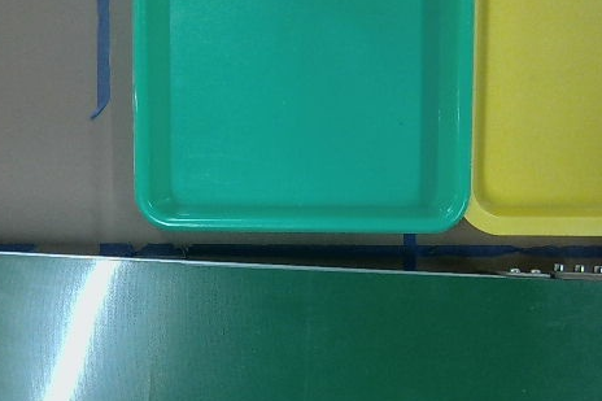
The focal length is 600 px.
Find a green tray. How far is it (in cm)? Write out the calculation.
Location: (304, 97)
Endpoints: (135, 101), (471, 101)
Apparent size = 471 - 135 = 336 px
Real size ≈ 24.8 cm
Depth = focal length × real size / apparent size = 600 × 24.8 / 336 = 44.3 cm
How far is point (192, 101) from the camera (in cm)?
47.1
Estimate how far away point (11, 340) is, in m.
0.418
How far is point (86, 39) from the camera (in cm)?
47.0
